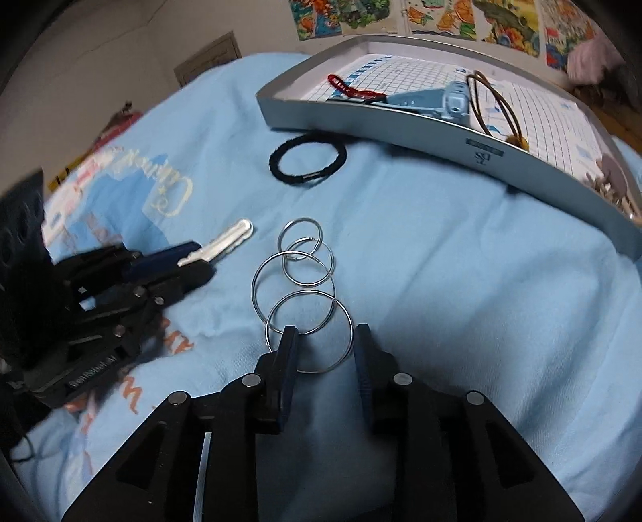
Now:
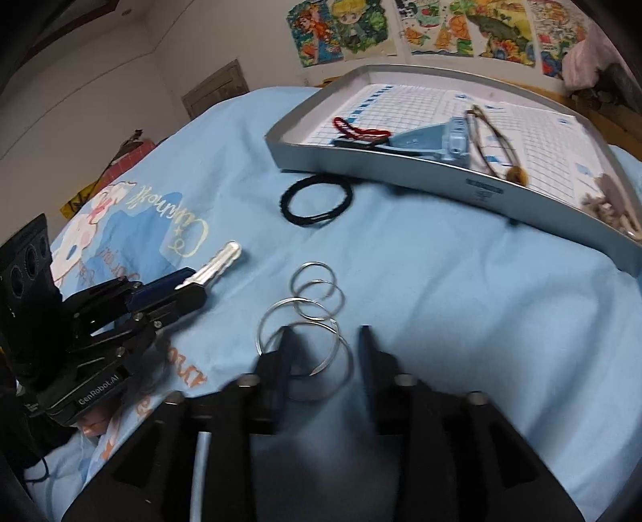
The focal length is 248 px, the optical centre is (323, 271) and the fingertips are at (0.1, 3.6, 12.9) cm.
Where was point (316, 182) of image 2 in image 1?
[307, 141]
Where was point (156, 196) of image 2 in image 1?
[143, 159]
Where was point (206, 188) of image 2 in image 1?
[193, 145]
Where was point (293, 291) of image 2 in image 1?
[281, 248]
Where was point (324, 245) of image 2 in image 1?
[315, 206]
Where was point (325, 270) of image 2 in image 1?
[314, 227]
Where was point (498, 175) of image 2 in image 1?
[498, 139]
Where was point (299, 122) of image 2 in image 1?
[292, 83]
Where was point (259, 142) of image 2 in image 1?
[250, 101]
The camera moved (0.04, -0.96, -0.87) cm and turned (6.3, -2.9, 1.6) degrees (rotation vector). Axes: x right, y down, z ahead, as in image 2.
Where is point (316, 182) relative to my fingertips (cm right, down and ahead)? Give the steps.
Same point in image 1: (307, 141)
Lens distortion: too large to triangulate
Depth by eye ≈ 19.8 cm
Right of the camera ≈ -0.6 cm
Down from the camera ≈ -7.4 cm
From the fingertips = (right, down, depth) - fingertips = (-0.6, -7.4, 19.8) - (0.1, 3.6, 12.9) = (-0.7, -11.0, 6.9) cm
Would closing now pinch that exact spot? no
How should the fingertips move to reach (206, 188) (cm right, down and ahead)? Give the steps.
Same point in image 1: (193, 145)
Lens distortion: too large to triangulate
Depth by eye ≈ 22.6 cm
Right of the camera ≈ -12.1 cm
Down from the camera ≈ -8.6 cm
From the fingertips = (right, down, depth) - fingertips = (-12.1, -8.6, 22.6) - (0.1, 3.6, 12.9) = (-12.2, -12.2, 9.7) cm
Would closing now pinch that exact spot? no
